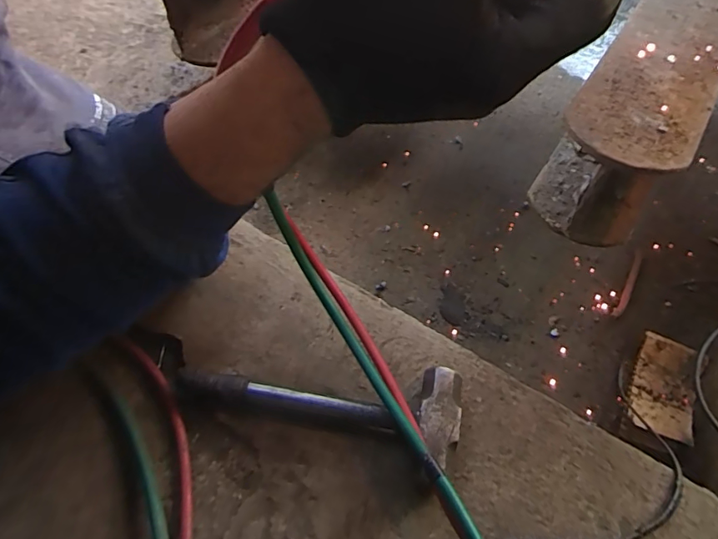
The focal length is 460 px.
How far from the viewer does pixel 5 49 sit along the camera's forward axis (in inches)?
18.02

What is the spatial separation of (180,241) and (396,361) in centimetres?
41.0

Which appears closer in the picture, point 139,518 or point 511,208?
point 139,518

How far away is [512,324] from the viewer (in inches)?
29.40

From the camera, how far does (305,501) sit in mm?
515

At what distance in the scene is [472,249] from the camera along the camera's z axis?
0.83 meters

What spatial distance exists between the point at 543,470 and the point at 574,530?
63 millimetres

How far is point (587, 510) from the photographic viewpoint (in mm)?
493

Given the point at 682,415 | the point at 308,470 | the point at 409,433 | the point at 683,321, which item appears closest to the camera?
the point at 409,433

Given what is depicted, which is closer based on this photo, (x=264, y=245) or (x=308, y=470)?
(x=308, y=470)

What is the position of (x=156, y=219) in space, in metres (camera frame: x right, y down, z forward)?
(-0.098, -0.024, 0.229)

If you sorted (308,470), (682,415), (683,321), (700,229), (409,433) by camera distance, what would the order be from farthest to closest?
(700,229)
(683,321)
(682,415)
(308,470)
(409,433)

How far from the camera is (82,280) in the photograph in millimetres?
245

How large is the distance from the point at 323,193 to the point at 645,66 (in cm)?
58.1

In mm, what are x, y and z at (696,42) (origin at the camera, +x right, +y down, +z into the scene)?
(400, -268, 535)

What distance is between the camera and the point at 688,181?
912 mm

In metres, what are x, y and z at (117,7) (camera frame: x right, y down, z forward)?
(-0.587, -0.636, 1.153)

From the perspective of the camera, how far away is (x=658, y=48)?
1.732 feet

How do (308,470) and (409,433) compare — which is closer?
(409,433)

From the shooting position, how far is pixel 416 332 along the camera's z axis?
24.65 inches

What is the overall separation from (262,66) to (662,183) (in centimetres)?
97.7

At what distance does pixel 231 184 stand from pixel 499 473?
456mm

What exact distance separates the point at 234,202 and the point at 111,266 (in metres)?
0.07
